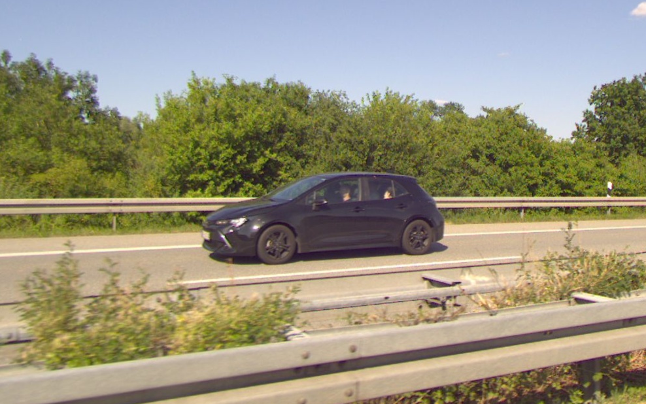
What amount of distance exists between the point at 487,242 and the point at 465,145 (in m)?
14.6

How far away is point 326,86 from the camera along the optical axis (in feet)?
71.0

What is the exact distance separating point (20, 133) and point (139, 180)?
15.9 ft

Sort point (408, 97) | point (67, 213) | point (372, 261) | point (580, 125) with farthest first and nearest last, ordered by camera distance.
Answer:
1. point (580, 125)
2. point (408, 97)
3. point (67, 213)
4. point (372, 261)

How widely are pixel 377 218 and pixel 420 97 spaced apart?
13441mm

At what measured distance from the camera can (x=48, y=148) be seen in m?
19.6

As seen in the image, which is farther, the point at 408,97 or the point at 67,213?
the point at 408,97

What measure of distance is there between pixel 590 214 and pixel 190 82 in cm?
1350

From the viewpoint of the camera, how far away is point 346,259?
10.6 m

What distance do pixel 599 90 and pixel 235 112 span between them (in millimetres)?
35581

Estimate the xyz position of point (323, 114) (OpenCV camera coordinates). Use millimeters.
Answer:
(63, -2740, 21007)

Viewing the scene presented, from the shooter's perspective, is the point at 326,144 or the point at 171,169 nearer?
the point at 171,169

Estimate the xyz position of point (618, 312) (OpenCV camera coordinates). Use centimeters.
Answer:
(170, 61, 356)

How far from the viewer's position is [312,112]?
21.6 meters

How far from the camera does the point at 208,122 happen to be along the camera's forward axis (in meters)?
19.7

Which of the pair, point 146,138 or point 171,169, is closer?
point 171,169

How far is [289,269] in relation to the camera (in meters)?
9.60

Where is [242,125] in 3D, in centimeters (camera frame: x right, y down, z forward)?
(-229, -214, 1902)

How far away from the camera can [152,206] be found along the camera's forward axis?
50.6 feet

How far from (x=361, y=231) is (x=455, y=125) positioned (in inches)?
576

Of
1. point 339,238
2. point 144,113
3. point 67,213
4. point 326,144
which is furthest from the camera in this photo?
point 144,113

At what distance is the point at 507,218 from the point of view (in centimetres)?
1226

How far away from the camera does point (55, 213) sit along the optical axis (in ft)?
56.9
